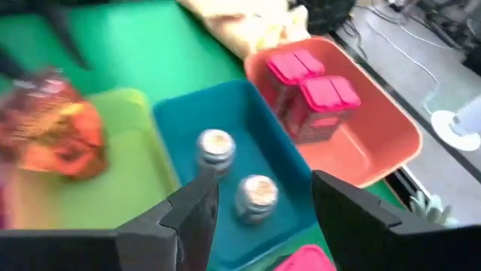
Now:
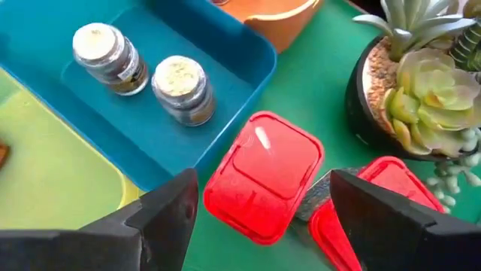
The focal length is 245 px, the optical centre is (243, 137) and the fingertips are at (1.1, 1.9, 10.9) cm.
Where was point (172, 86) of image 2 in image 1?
[254, 195]
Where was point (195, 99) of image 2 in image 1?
[262, 211]
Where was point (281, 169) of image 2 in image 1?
out of view
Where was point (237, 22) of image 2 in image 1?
[308, 169]
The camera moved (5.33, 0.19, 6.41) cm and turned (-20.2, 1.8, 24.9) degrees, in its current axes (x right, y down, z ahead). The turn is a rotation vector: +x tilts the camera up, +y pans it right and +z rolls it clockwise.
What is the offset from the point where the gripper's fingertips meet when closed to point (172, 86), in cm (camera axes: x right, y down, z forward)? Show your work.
Same point in image 1: (254, 195)
Lens distortion: small
With the camera's turn undone = (254, 195) rotated by (20.2, -1.8, -24.9) degrees = (251, 102)
Parallax in x = 251 - 172 = 79 px
Pixels from centre = 251 - 243 = 8 px
Depth = (focal length * move right - pixels from centre * move ahead) / parallax = (245 * 5.33 - 8 * 6.41) / 79 = (1305.85 - 51.28) / 79 = 1254.57 / 79 = 15.9 cm
Right of the camera = (x - centre x) * depth / focal length = (172 - 243) * 15.9 / 245 = -4.6 cm
Down from the camera = (y - centre y) * depth / focal length = (86 - 137) * 15.9 / 245 = -3.3 cm
Offset = (right, down, depth) - fingertips = (-4.6, -3.3, 15.9) - (1.1, 1.9, 10.9) = (-5.7, -5.2, 5.0) cm
Between the fingers? no
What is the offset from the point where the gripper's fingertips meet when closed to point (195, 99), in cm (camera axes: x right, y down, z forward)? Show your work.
Same point in image 1: (262, 211)
Lens distortion: small
With the camera's turn undone = (262, 211) rotated by (20.2, -1.8, -24.9) degrees = (264, 112)
Parallax in x = 264 - 195 = 69 px
Pixels from centre = 264 - 243 = 21 px
Depth = (focal length * move right - pixels from centre * move ahead) / parallax = (245 * 5.33 - 21 * 6.41) / 69 = (1305.85 - 134.61) / 69 = 1171.24 / 69 = 17.0 cm
Right of the camera = (x - centre x) * depth / focal length = (195 - 243) * 17.0 / 245 = -3.3 cm
Down from the camera = (y - centre y) * depth / focal length = (99 - 137) * 17.0 / 245 = -2.6 cm
Offset = (right, down, depth) - fingertips = (-3.3, -2.6, 17.0) - (1.1, 1.9, 10.9) = (-4.4, -4.5, 6.1) cm
Between the fingers? no
